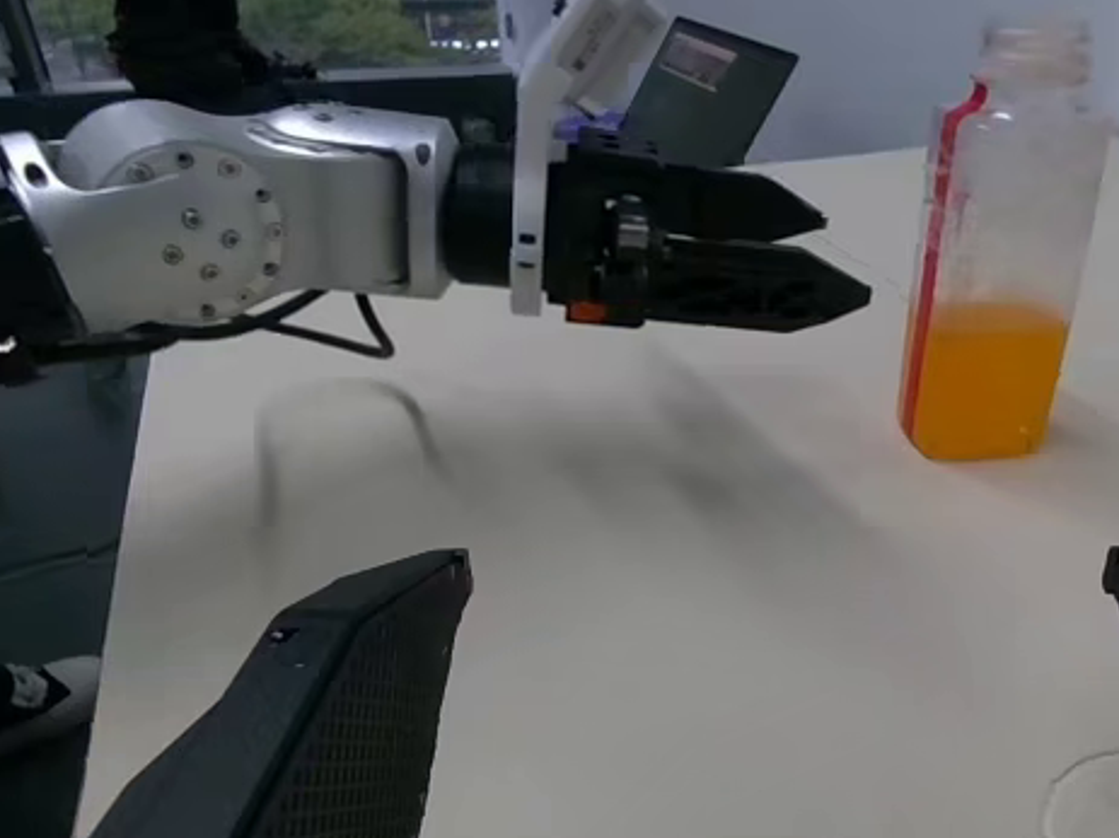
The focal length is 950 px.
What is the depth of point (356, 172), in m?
0.311
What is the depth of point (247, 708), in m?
0.066
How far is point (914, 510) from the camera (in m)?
0.364
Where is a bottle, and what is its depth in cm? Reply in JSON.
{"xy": [1013, 175], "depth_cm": 32.2}
